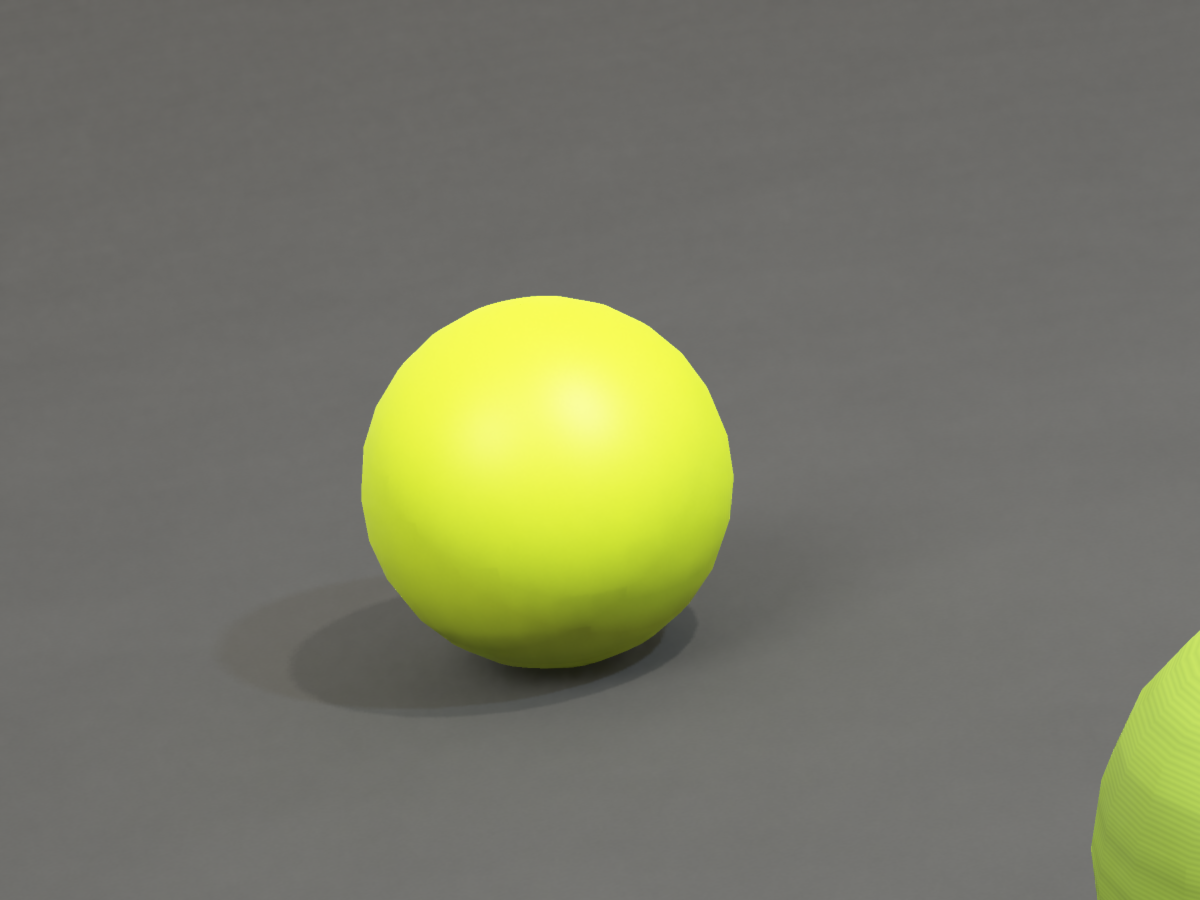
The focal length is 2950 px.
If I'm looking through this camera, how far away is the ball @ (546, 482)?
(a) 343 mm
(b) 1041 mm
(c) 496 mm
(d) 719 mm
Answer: c
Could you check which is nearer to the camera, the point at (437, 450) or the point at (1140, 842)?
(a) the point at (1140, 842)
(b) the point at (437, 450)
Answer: a
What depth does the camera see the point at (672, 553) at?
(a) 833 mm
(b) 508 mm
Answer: b
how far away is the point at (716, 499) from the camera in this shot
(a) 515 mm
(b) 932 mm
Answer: a
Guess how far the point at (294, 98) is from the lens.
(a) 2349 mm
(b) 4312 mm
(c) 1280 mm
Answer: c
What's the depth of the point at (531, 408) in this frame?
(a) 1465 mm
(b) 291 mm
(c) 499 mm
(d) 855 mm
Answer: c
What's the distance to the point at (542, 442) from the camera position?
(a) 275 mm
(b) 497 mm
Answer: b
